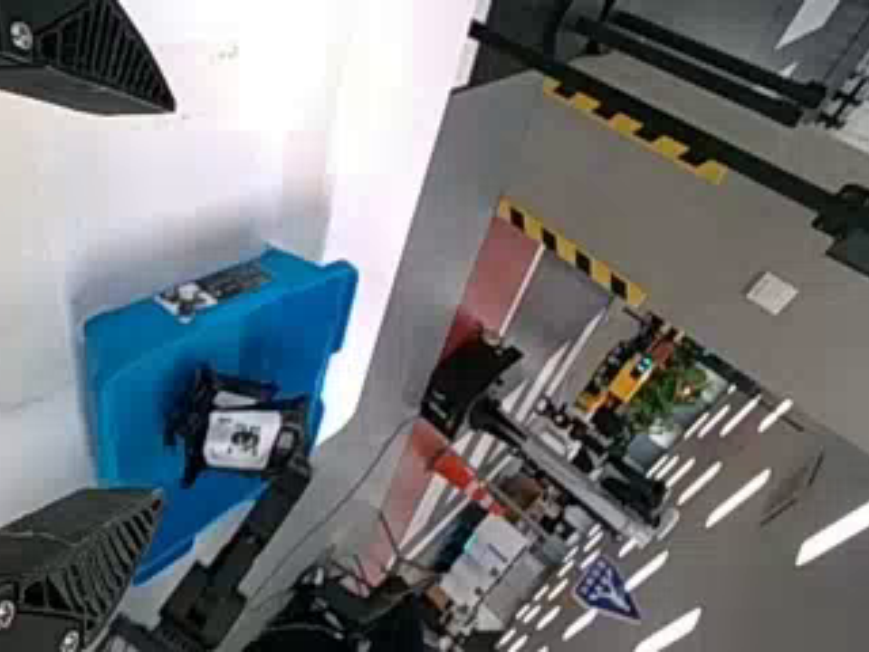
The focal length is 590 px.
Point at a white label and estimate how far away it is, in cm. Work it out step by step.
Pixel: (243, 430)
Opposite edges: (207, 440), (275, 440)
Span in the image = 275 - 207 = 68 px
Physical span ≈ 5.7 cm
Depth = focal length × physical span / span in the image = 590 × 5.7 / 68 = 49.5 cm
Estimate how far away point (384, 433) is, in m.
3.750
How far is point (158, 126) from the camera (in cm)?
37.0
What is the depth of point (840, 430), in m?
2.193
